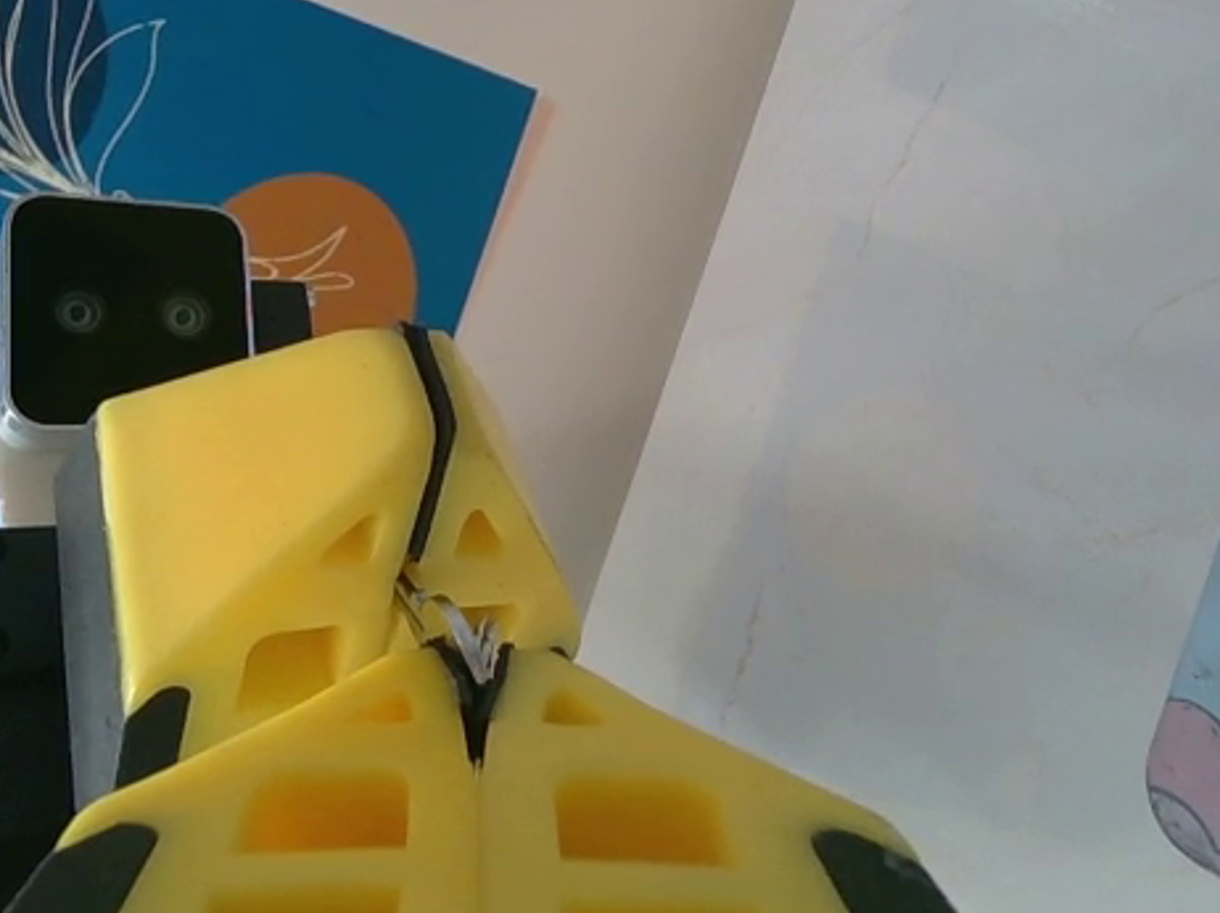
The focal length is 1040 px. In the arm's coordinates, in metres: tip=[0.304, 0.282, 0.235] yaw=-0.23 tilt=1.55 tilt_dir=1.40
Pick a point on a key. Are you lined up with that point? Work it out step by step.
Key: at (466, 631)
Where the gripper would land if lowered straight down: (482, 712)
Gap right in the picture ≈ 0.007 m
Gap up in the picture ≈ 0.003 m
Picture right, in the arm's axes = (cos(yaw), sin(yaw)) = (cos(-0.23), sin(-0.23)) = (0.974, -0.228)
Picture up, in the arm's axes = (-sin(yaw), cos(yaw)) = (0.228, 0.974)
Move = gap right × picture right + gap up × picture up = 0.007 × (0.974, -0.228) + 0.003 × (0.228, 0.974) = (0.008, 0.001) m
New position = tip + move = (0.304, 0.282) + (0.008, 0.001) = (0.312, 0.283) m
Distance to move = √(0.008² + 0.001²) = 0.008 m
Lined up (within 0.02 m)? 0.008 < 0.02, so yes
